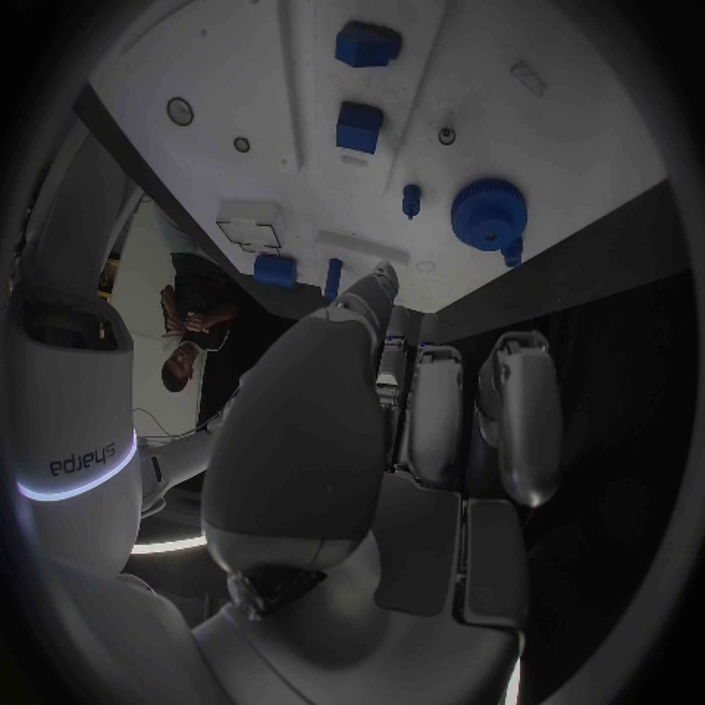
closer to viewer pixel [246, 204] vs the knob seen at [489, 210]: the knob seen at [489, 210]
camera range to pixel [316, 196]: 0.153 m
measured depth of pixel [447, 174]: 0.108 m
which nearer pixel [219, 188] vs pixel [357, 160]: pixel [357, 160]
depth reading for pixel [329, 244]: 0.203 m
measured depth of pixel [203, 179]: 0.128 m
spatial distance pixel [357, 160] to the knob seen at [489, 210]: 0.096 m
